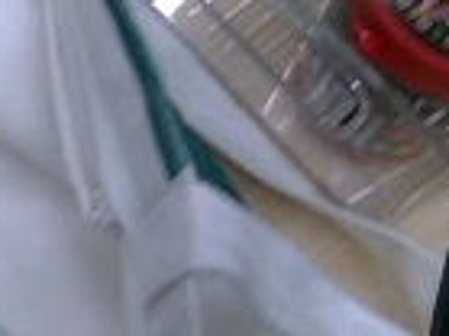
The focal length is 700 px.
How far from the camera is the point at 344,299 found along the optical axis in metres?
0.185

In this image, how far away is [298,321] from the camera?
0.171 metres

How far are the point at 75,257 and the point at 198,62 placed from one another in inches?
3.68

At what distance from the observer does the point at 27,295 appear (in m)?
0.232

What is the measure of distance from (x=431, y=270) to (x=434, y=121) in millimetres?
53

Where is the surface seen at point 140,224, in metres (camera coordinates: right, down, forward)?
(-0.022, 0.015, 0.184)

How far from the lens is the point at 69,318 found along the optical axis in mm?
223

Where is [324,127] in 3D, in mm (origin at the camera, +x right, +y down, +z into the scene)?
(35, -15, 282)

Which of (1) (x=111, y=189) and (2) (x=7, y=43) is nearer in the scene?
(1) (x=111, y=189)

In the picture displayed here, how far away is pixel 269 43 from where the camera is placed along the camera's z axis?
295mm

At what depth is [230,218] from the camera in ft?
0.541

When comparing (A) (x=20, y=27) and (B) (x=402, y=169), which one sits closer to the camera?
(A) (x=20, y=27)

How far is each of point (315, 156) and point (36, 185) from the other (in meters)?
0.106

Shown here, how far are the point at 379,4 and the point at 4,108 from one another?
4.64 inches

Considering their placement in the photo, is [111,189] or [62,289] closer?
[111,189]

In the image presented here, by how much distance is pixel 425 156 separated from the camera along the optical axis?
29.0 centimetres

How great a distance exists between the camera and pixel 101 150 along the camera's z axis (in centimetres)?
19.7
